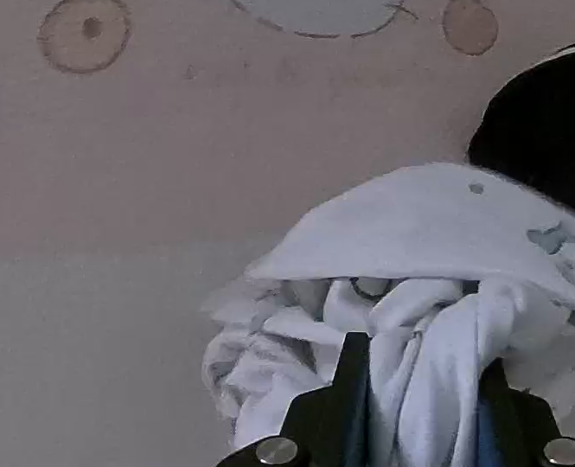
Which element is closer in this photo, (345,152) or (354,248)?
(354,248)

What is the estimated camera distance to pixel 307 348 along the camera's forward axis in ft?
0.456

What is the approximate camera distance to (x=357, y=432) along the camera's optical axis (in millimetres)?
94

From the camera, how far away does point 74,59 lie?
0.337 m

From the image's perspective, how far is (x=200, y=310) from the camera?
11.23 inches

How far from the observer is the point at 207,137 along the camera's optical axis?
34.6 centimetres

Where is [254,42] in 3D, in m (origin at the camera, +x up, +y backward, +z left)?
(0.140, -0.380, 0.029)

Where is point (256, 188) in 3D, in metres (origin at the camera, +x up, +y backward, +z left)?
(0.028, -0.337, 0.020)

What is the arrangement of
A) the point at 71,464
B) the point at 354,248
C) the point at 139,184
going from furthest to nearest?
1. the point at 139,184
2. the point at 71,464
3. the point at 354,248

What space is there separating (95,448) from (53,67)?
0.242m

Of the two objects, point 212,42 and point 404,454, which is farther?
point 212,42

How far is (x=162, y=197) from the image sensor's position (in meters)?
0.320

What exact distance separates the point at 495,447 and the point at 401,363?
3.1 centimetres

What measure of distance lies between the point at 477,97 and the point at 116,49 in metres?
0.300

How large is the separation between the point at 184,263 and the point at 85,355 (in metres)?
0.078

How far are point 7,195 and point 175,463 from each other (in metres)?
0.185

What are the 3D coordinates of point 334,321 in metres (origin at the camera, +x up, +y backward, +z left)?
(-0.022, -0.132, -0.011)

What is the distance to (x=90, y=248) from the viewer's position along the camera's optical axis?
0.968ft

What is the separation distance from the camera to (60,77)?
0.332 metres

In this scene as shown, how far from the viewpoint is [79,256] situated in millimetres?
291

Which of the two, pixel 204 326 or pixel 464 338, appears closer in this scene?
pixel 464 338

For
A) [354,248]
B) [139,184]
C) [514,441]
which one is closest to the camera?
[514,441]

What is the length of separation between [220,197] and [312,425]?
9.70 inches
